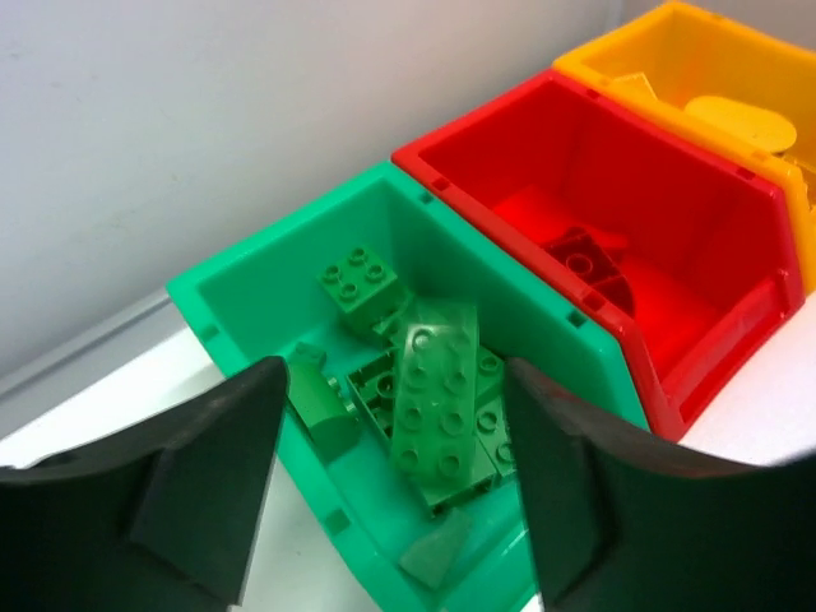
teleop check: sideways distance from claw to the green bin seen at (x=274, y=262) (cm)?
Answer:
I'd say 5.6 centimeters left.
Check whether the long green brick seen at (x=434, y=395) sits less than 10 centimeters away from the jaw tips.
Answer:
Yes.
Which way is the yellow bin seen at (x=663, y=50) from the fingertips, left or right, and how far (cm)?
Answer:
My estimate is 17.6 centimeters right.
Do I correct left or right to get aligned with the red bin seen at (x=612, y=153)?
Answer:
Right, I think.
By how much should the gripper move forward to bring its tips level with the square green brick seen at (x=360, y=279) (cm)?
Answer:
8.7 centimeters or so.
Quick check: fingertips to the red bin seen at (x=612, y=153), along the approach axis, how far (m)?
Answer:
Estimated 0.160 meters.
